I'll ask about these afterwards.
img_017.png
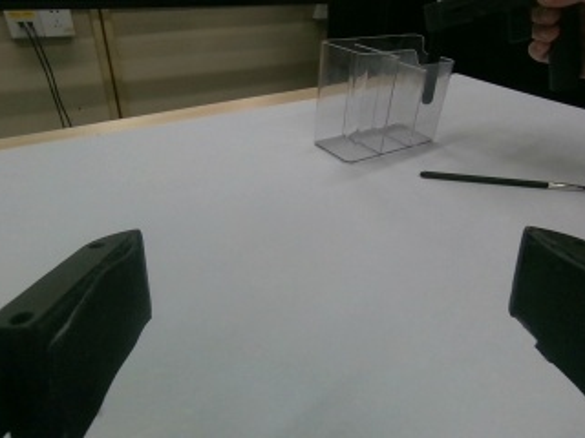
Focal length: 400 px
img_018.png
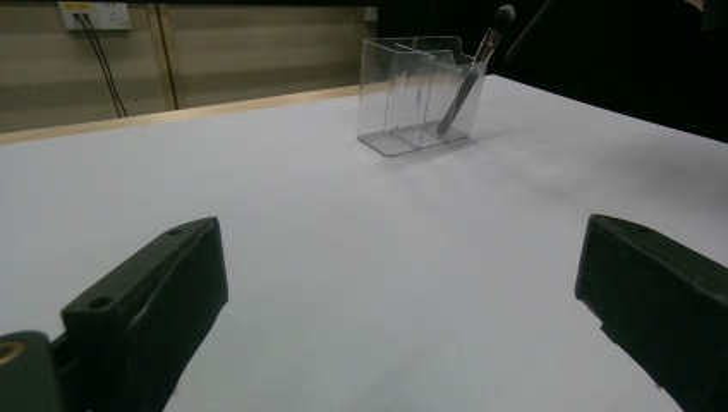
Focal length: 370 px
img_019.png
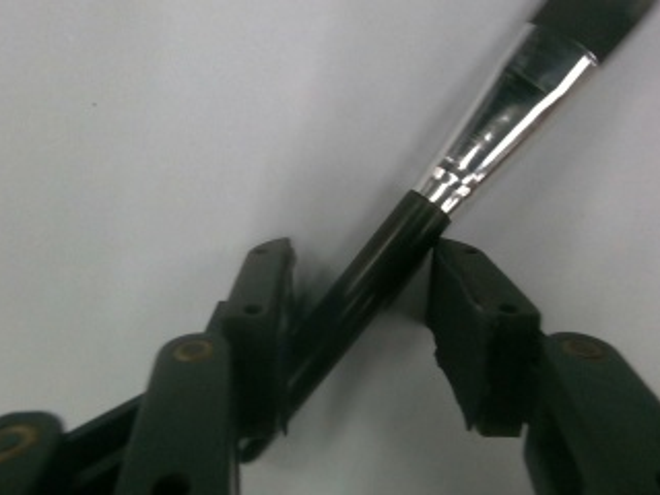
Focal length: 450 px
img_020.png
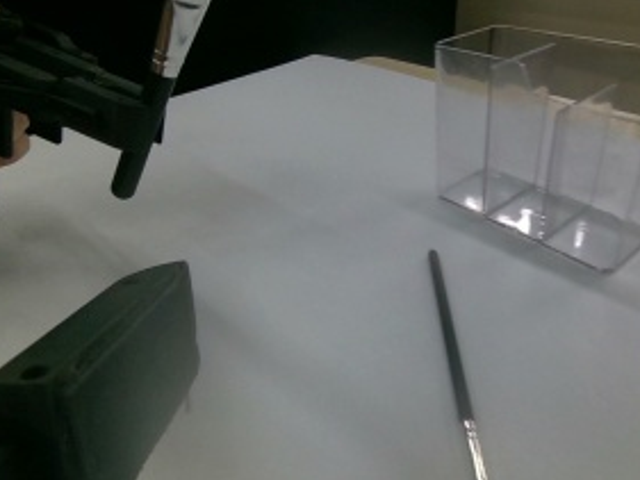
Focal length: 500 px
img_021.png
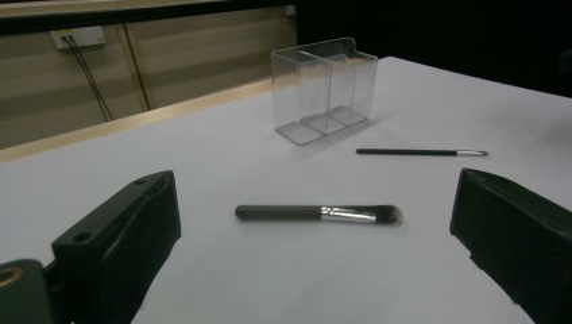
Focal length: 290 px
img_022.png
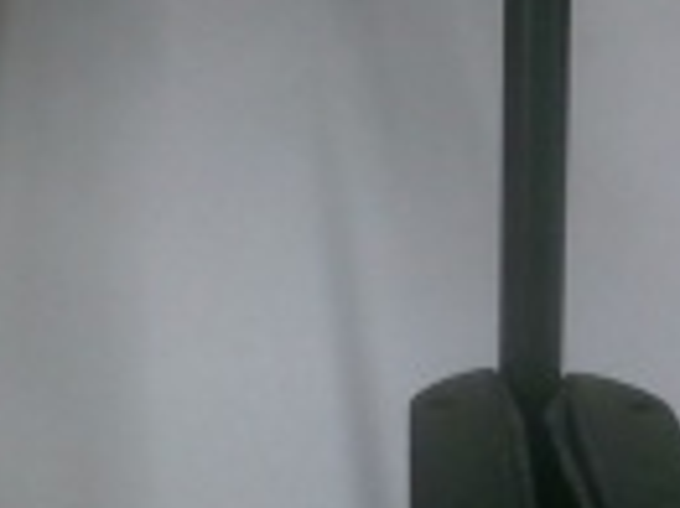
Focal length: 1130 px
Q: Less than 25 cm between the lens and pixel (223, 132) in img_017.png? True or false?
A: False
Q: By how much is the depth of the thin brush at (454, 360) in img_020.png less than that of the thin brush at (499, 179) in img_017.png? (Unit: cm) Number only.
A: 14.6
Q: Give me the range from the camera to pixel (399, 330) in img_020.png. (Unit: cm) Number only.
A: 23.4
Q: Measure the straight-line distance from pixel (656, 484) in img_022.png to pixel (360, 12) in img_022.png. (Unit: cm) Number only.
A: 21.6
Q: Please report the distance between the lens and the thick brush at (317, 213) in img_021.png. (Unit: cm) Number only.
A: 25.3
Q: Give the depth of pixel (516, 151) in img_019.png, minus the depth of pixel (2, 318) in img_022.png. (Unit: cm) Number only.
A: -14.0
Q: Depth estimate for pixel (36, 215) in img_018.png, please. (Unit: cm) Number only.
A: 25.3
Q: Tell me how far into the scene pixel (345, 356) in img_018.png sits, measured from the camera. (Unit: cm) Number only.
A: 18.4
